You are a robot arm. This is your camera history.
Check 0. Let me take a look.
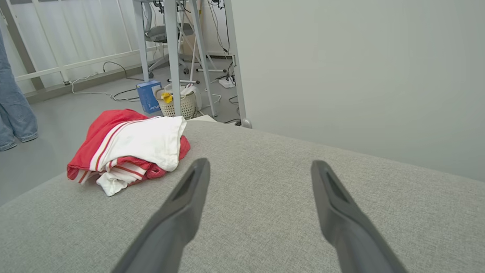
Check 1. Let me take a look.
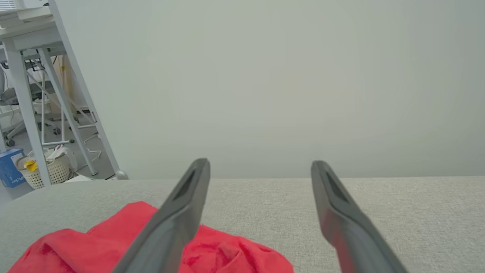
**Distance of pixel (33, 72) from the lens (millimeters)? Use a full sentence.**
The camera is separated from pixel (33, 72) by 2080mm.

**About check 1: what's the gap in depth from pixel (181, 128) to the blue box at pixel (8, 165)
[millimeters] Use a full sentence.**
The blue box at pixel (8, 165) sits deeper in the scene than pixel (181, 128), by 705mm.

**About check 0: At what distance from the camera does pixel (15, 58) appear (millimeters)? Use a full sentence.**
The depth of pixel (15, 58) is 2162mm.

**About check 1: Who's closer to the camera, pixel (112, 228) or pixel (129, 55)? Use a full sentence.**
Comparing pixel (112, 228) and pixel (129, 55), the smaller distance from the camera belongs to pixel (112, 228).

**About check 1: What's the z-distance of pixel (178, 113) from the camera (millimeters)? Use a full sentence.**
The distance between the lens and pixel (178, 113) is 673mm.

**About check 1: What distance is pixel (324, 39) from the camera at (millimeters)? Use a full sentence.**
Seen from the camera, pixel (324, 39) lies at a depth of 493mm.

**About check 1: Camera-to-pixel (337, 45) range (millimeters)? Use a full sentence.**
Pixel (337, 45) lies at roughly 490mm from the camera.

